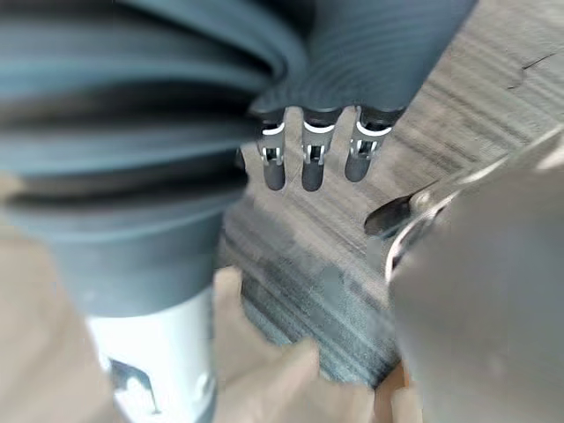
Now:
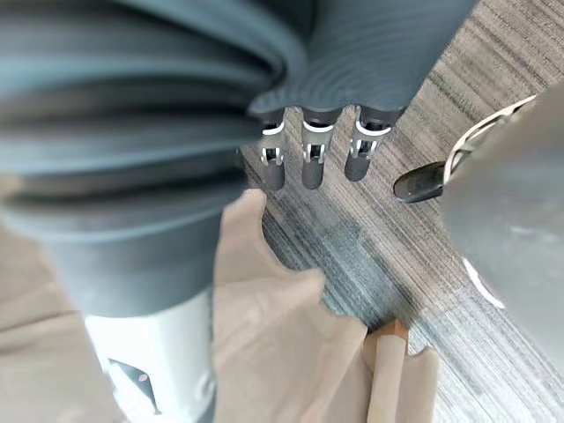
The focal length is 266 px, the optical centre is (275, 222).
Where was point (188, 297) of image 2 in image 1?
on the gripper
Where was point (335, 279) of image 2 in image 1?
[331, 332]
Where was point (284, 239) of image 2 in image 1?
[271, 300]
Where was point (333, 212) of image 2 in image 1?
[313, 262]
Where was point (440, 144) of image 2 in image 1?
[395, 180]
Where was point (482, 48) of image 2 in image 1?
hidden
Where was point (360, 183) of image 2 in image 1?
[332, 229]
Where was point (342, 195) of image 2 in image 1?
[318, 243]
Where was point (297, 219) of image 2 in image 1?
[280, 277]
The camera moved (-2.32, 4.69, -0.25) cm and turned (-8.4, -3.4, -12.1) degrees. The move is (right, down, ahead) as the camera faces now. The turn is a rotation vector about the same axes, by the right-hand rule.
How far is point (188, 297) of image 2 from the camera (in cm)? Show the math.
Same point in image 1: it moves with the camera, so can't triangulate
Depth by eye ≈ 6.5 cm
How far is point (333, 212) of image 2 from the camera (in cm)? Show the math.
Same point in image 1: (313, 262)
Lens distortion: small
Without the rotation = (313, 262) rotated by (8.4, 3.4, 12.1) degrees = (323, 232)
Parallax in y = 232 − 212 = 20 px
Pixels from centre = 232 − 222 = 10 px
Depth = (focal length × move down − pixels from centre × move ahead) / parallax = (266 × 4.69 − 10 × (-0.25)) / 20 = (1247.54 − (-2.5)) / 20 = 1250.04 / 20 = 62.5 cm
